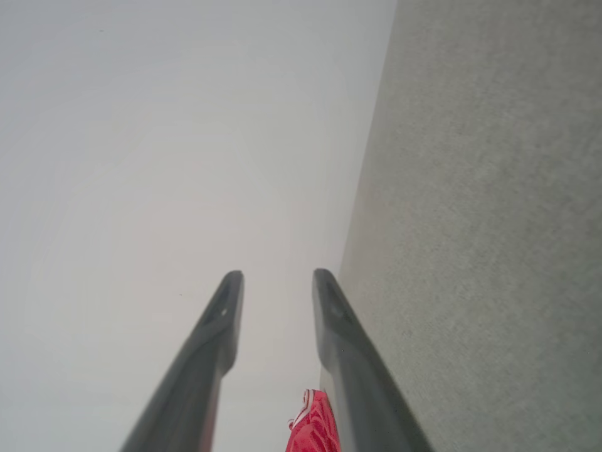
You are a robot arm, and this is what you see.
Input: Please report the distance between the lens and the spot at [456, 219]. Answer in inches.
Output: That's 8.4 inches.
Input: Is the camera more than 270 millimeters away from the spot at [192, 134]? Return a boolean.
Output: true
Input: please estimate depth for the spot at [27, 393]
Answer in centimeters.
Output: About 78.3 centimeters from the camera.
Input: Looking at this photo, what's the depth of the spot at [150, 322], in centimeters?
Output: Looks like 72.0 centimeters.
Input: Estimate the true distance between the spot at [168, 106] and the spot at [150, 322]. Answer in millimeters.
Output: Looks like 505 millimeters.
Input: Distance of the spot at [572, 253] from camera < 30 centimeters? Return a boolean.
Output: true
